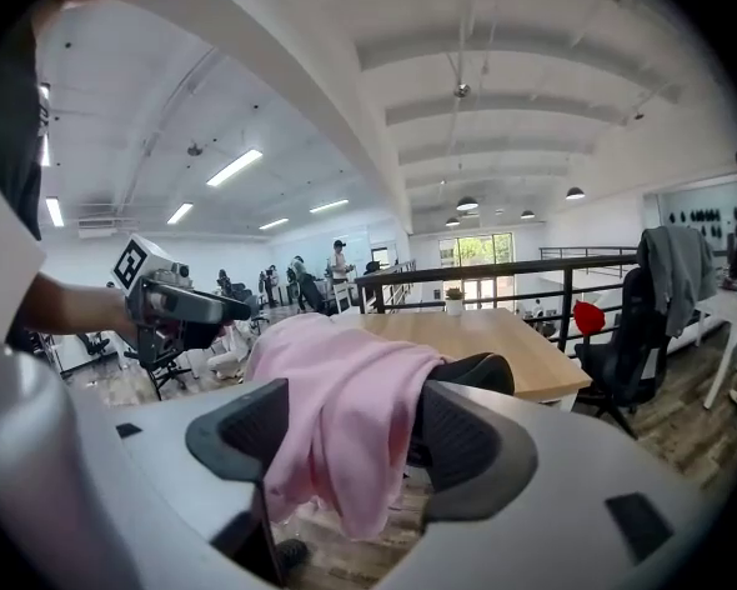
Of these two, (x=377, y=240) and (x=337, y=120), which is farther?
(x=377, y=240)

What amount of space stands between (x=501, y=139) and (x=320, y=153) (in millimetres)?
4321

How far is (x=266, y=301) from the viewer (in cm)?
611.9

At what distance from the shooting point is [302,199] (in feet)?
18.64

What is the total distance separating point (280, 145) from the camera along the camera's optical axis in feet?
9.71

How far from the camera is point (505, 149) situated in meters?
3.34

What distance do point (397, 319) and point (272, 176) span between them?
5111mm

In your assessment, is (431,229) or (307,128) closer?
(307,128)

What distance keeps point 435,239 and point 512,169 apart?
3.42 meters

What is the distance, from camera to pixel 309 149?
131.74 inches

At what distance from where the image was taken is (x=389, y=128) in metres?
3.00

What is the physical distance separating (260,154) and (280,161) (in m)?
1.95

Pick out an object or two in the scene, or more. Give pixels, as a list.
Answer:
- garment (334, 396)

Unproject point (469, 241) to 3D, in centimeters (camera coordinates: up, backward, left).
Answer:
(190.7, -633.6, -366.9)

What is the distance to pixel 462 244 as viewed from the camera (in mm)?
6367

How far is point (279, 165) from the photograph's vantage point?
3.67 metres

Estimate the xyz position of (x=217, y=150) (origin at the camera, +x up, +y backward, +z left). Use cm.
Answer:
(274.6, -240.6, 281.7)

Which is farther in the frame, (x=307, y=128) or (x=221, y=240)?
(x=221, y=240)
